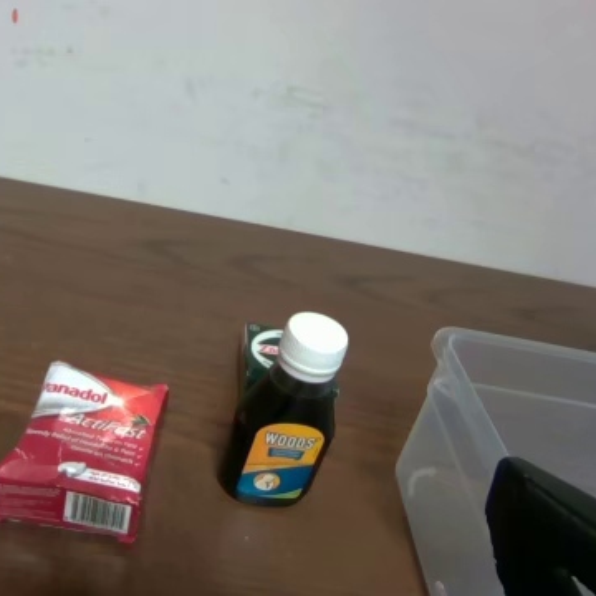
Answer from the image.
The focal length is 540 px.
If a camera held a short fixed distance away must tile images to capture a whole object, which of the white cap at [313, 341] or the red-and-white Panadol box at [68, 479] would need fewer tiles?

The white cap.

Someone directly in front of the camera, looking back at it, wants to face the red-and-white Panadol box at [68, 479]. Should they turn left or right?

Right.

